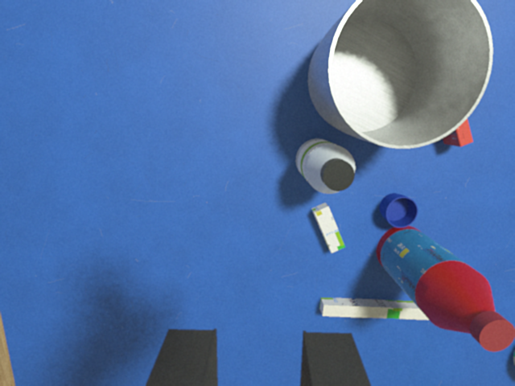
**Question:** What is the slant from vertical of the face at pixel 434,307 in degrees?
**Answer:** 29

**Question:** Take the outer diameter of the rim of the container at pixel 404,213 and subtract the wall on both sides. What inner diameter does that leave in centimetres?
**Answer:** 3.7

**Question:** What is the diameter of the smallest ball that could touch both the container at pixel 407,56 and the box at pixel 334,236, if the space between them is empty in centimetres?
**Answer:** 9.0

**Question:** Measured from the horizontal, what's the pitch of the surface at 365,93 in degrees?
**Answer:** 0

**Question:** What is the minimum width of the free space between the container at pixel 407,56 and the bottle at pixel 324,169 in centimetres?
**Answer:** 1.5

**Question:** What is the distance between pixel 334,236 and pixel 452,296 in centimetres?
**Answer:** 14.9

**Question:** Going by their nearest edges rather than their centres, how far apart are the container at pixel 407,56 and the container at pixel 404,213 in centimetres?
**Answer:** 7.9

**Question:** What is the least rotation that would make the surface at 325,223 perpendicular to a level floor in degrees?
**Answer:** 90

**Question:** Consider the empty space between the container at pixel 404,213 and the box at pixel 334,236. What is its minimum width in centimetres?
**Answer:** 5.8

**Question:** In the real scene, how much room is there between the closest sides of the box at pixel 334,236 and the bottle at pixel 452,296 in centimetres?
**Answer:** 4.8

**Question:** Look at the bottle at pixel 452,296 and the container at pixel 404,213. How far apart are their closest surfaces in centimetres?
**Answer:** 0.9

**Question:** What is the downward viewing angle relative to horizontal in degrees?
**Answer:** 76

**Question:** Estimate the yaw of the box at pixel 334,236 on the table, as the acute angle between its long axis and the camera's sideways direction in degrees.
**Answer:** 66

